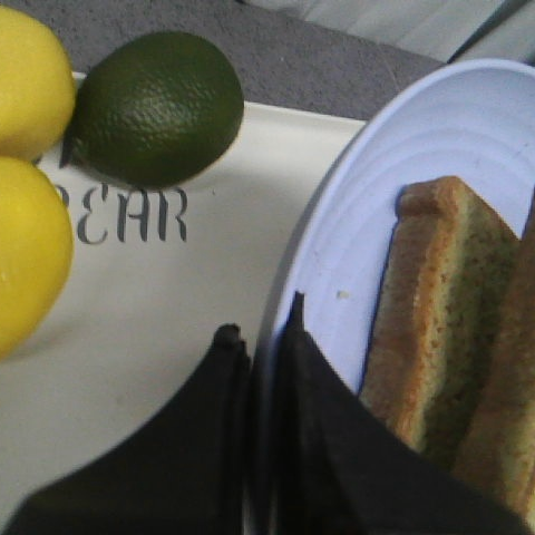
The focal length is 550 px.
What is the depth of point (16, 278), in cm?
18.2
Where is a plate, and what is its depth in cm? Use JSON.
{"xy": [175, 264], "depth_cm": 27.9}
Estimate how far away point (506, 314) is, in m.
0.175
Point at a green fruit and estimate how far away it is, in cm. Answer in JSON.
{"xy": [158, 114], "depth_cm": 24.1}
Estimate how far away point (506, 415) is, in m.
0.157
